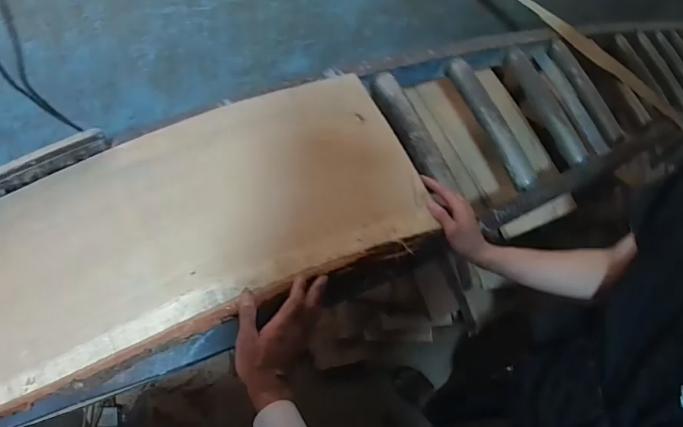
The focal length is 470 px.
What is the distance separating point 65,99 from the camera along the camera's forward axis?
1.095 meters

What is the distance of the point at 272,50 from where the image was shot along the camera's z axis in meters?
1.385

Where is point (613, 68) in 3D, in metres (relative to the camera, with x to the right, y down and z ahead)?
(0.831, -0.439, 1.168)

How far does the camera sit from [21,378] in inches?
19.72

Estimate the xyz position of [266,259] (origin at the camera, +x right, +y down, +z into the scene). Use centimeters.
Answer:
(-10.9, 6.7, 66.8)

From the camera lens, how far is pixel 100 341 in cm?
55.7

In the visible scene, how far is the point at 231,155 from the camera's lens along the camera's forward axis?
70.9 cm

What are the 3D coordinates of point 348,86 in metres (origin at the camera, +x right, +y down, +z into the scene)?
(0.022, -0.227, 0.824)

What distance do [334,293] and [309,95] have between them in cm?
34.1

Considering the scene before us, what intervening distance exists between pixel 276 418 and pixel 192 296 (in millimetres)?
208

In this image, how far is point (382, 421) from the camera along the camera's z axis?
1.475m

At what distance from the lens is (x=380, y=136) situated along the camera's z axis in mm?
804

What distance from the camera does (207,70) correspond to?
4.352 feet

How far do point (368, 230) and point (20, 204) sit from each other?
545 mm

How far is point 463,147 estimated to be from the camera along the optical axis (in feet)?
3.915
